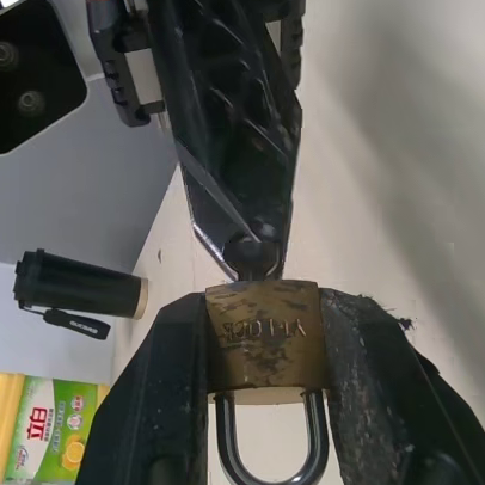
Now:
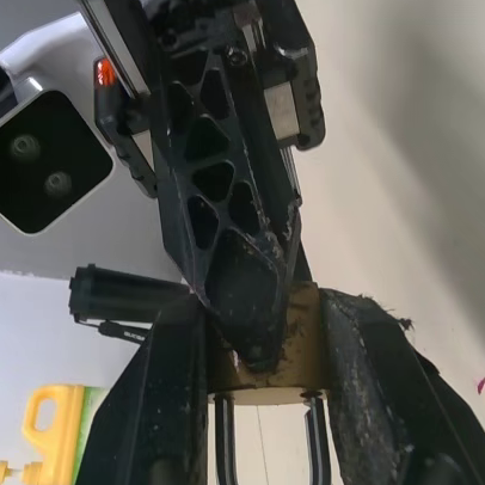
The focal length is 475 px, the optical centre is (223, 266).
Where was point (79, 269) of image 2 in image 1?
[27, 253]
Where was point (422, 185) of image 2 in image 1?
[387, 169]
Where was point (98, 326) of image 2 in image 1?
[43, 314]
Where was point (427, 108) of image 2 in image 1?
[395, 95]
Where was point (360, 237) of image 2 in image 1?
[322, 221]
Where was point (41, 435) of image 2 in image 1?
out of view
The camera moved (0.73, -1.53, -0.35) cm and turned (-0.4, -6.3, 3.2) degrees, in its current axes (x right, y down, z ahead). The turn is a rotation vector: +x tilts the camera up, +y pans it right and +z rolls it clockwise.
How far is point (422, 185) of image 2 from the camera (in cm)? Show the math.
Match in image 1: (387, 169)
Lens distortion: small
With the camera's turn undone = (387, 169) rotated by (0.4, 6.3, -3.2) degrees = (442, 150)
Disparity in y = 150 - 185 = -35 px
Pixels from centre = 150 - 266 = -116 px
Depth = (focal length * move down - pixels from centre * move ahead) / disparity = (475 * (-1.53) - (-116) * (-0.35)) / (-35) = (-726.75 - 40.6) / (-35) = -767.35 / (-35) = 21.9 cm
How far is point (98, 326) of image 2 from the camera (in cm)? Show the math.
Match in image 1: (43, 314)
Lens distortion: small
With the camera's turn undone = (43, 314) rotated by (0.4, 6.3, -3.2) degrees = (103, 317)
Disparity in y = 317 - 326 = -9 px, too small to triangulate
Depth: about 69.1 cm
